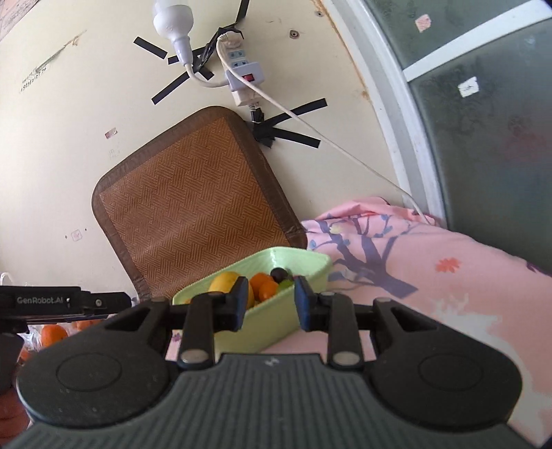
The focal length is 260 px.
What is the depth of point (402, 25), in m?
0.289
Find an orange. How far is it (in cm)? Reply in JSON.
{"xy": [269, 289], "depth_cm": 29.8}
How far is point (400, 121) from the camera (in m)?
0.448
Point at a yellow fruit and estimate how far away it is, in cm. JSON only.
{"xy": [225, 281], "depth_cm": 28.5}
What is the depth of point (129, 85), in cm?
45.6
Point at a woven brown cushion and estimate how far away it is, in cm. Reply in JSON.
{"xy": [198, 200], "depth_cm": 49.1}
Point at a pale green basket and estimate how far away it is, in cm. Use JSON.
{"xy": [271, 320], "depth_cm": 22.6}
